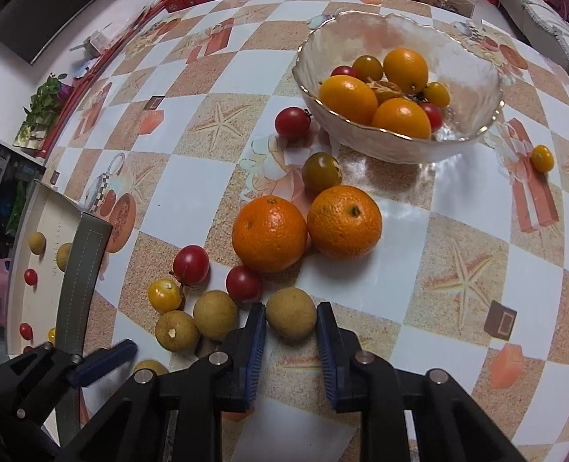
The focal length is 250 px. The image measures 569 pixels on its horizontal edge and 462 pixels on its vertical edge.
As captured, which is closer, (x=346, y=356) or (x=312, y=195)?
(x=346, y=356)

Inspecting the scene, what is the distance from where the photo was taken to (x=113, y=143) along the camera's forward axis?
21.7 cm

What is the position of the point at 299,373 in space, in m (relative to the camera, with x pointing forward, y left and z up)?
(0.121, -0.008, -0.078)

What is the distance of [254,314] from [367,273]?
63 millimetres

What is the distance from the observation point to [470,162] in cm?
12.8

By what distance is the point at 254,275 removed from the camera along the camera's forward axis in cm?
12.7

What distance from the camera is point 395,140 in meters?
0.096

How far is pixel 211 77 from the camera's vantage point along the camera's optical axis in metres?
0.203

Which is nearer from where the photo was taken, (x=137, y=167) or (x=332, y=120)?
(x=332, y=120)

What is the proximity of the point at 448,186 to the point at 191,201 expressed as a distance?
0.556ft

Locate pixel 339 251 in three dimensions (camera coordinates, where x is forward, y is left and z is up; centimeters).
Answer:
(11.2, -2.5, -0.9)

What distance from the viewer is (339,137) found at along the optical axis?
12.9cm

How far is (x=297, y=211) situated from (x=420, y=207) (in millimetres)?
73

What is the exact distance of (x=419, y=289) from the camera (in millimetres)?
119

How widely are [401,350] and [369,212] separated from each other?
0.076 m

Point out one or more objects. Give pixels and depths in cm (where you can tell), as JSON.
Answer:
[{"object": "yellow tomato", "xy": [165, 295], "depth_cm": 13.4}, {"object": "glass bowl", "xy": [474, 72]}]

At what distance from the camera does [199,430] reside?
4.5 cm

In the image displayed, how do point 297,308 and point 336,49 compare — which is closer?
point 297,308
